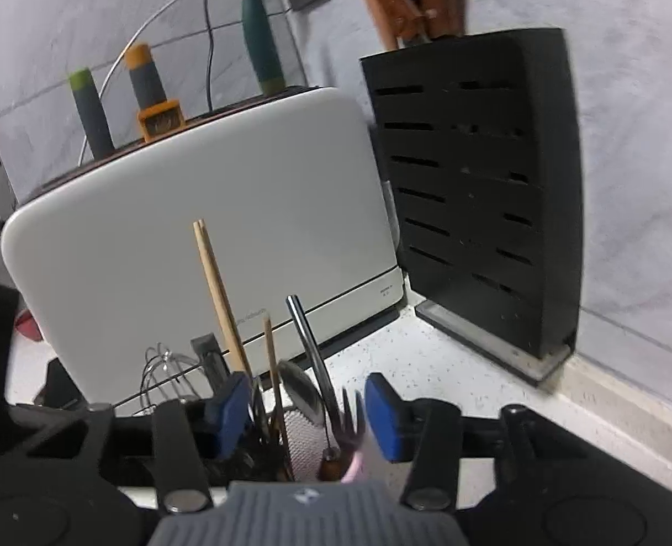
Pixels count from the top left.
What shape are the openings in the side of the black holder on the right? Narrow, elongated slots
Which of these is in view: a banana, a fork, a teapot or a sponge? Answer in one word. Fork
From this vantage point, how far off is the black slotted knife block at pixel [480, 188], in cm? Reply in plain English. About 26.4cm from the camera.
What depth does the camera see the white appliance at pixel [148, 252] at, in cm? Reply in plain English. It's 33.4cm away.
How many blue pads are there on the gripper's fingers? There are two blue pads.
